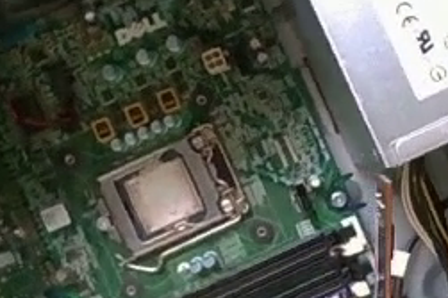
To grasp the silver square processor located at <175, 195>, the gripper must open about 7 cm.
